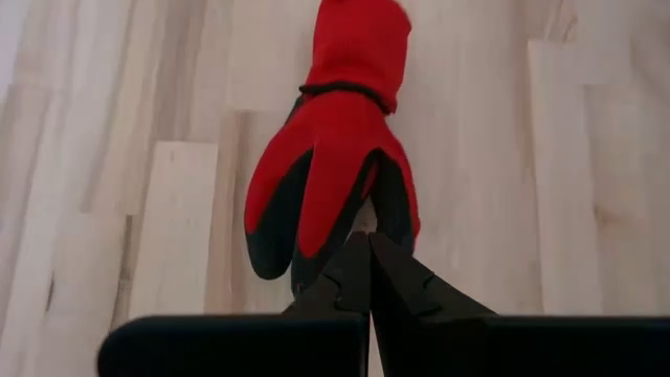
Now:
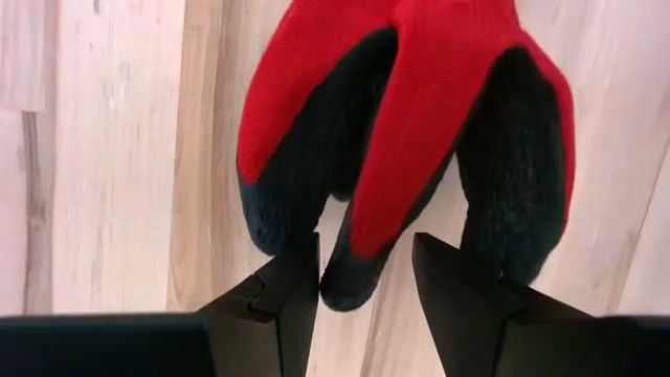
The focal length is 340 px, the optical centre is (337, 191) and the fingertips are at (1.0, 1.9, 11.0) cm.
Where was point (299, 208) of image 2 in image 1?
[278, 243]
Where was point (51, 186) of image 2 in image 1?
[136, 255]
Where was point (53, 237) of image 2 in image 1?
[132, 291]
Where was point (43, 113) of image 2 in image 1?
[137, 215]
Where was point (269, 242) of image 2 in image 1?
[264, 270]
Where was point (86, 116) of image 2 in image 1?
[160, 215]
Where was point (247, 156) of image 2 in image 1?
[252, 218]
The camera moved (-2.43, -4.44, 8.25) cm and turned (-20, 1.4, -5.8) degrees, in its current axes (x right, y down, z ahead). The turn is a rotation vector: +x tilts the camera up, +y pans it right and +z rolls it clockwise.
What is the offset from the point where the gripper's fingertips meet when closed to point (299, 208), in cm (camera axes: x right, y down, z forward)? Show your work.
In image 1: (278, 243)
Lens distortion: small
Without the rotation = (278, 243) rotated by (20, -1.4, 5.8) degrees = (270, 116)
Disparity in y = 116 - 208 = -92 px
Pixels from centre = 116 - 191 = -75 px
Depth = (focal length * move down - pixels from centre * move ahead) / disparity = (340 * (-4.44) - (-75) * 8.25) / (-92) = (-1509.6 - (-618.75)) / (-92) = -890.85 / (-92) = 9.7 cm
Right of the camera = (x - centre x) * depth / focal length = (299 - 337) * 9.7 / 340 = -1.1 cm
Down from the camera = (y - centre y) * depth / focal length = (208 - 191) * 9.7 / 340 = 0.5 cm
Offset = (right, down, depth) - fingertips = (-1.1, 0.5, 9.7) - (1.0, 1.9, 11.0) = (-2.1, -1.4, -1.3) cm
Between the fingers? maybe
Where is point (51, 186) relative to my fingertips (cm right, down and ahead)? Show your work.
In image 1: (136, 255)
Lens distortion: small
Without the rotation = (136, 255) rotated by (20, -1.4, 5.8) degrees = (124, 114)
Disparity in x = 124 - 51 = 73 px
Pixels from centre = 124 - 337 = -213 px
Depth = (focal length * move right - pixels from centre * move ahead) / disparity = (340 * (-2.43) - (-213) * 8.25) / 73 = (-826.2 - (-1757.25)) / 73 = 931.05 / 73 = 12.8 cm
Right of the camera = (x - centre x) * depth / focal length = (51 - 337) * 12.8 / 340 = -10.8 cm
Down from the camera = (y - centre y) * depth / focal length = (186 - 191) * 12.8 / 340 = -0.2 cm
Offset = (right, down, depth) - fingertips = (-10.8, -0.2, 12.8) - (1.0, 1.9, 11.0) = (-11.8, -2.1, 1.8) cm
Between the fingers? no
